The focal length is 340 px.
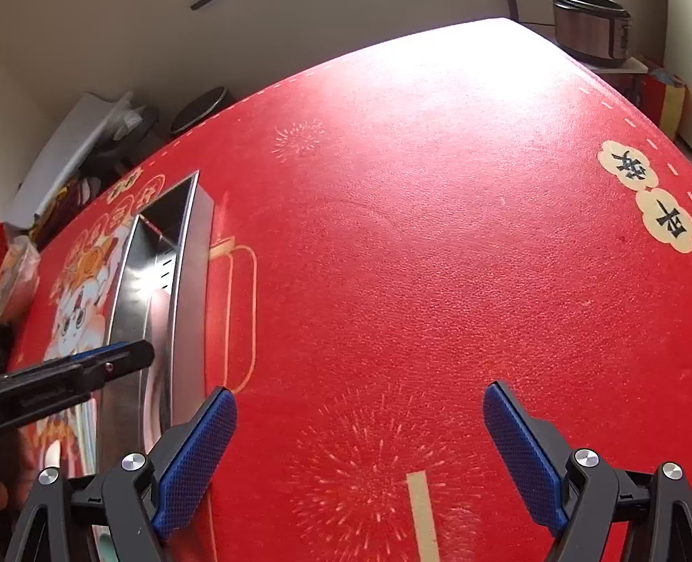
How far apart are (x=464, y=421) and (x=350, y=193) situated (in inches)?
7.31

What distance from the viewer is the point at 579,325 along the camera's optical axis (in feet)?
0.50

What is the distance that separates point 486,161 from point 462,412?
182 mm

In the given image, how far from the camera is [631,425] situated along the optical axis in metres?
0.11

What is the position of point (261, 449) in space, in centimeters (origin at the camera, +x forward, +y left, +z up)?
(18.2, 5.1, -10.0)

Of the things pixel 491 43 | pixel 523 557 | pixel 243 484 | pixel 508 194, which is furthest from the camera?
pixel 491 43

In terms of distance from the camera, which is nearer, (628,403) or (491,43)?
(628,403)

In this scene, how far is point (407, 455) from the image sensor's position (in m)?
0.15

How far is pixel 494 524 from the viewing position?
0.391 feet

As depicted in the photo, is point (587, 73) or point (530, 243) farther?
point (587, 73)

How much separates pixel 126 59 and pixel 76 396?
131.5 centimetres

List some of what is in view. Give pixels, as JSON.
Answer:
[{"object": "cooker", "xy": [589, 26]}]

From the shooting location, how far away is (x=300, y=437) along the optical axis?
17.8 cm

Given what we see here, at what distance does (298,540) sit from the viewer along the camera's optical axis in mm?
146

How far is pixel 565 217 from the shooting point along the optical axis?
0.609 ft

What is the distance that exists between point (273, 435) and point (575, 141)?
30.9cm

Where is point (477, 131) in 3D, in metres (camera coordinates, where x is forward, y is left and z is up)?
(0.252, -0.109, 0.128)

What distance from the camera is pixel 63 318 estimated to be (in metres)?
0.38
